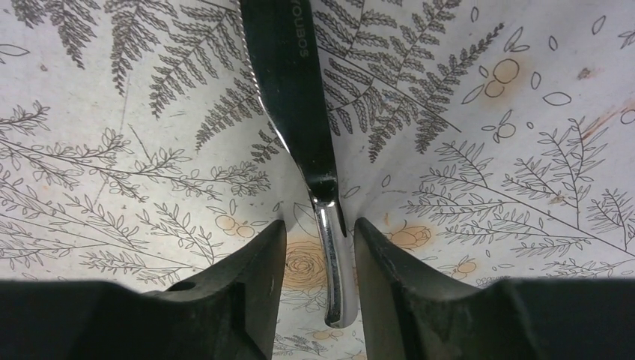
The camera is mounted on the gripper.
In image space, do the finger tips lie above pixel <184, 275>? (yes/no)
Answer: Yes.
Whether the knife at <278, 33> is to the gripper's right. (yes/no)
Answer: No.
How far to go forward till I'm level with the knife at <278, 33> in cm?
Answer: 1.3 cm.
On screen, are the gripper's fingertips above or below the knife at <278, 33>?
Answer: Below.
